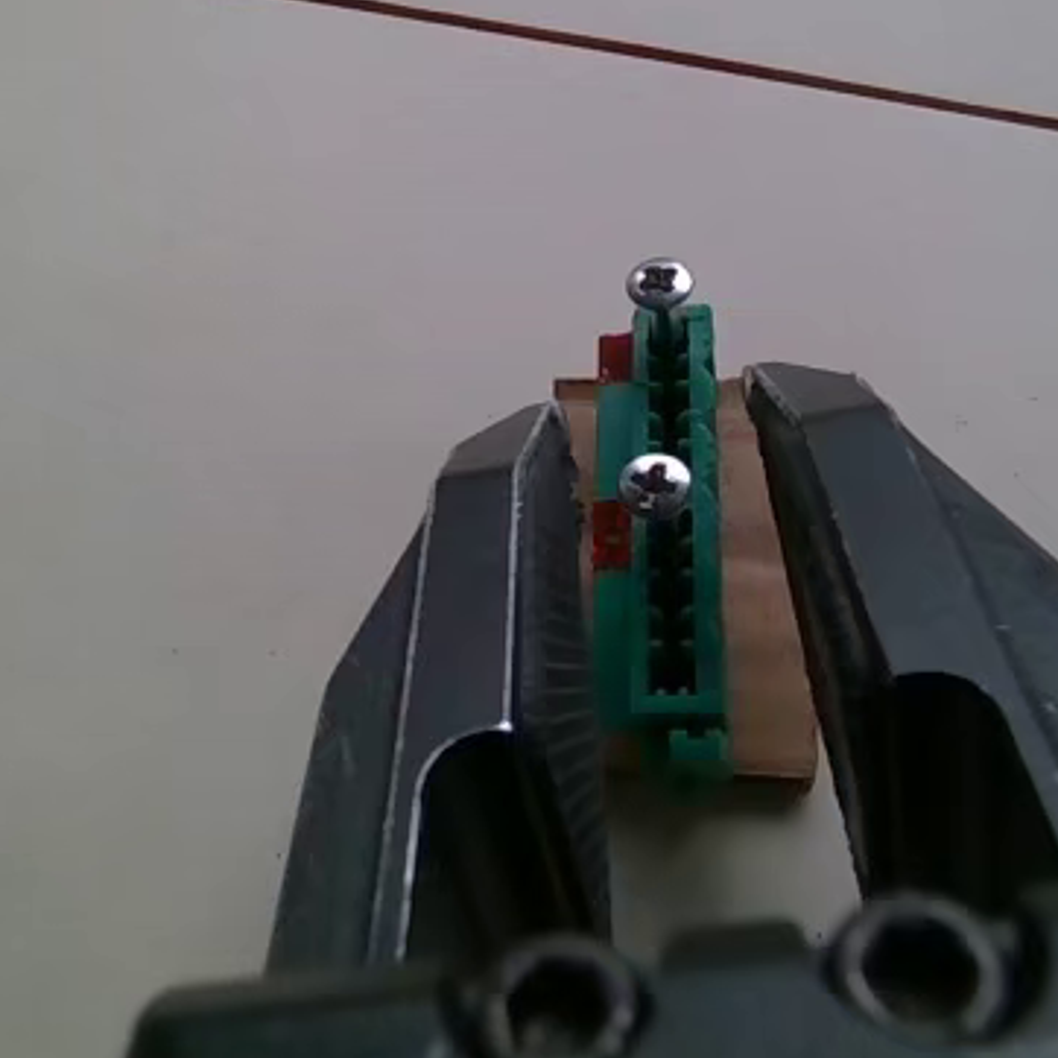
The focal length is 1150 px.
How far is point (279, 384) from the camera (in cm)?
13.0
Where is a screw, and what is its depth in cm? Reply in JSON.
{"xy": [653, 486], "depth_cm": 9.7}
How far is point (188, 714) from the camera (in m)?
0.109
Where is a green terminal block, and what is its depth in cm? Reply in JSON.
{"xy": [659, 650], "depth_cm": 9.7}
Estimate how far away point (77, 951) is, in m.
0.098
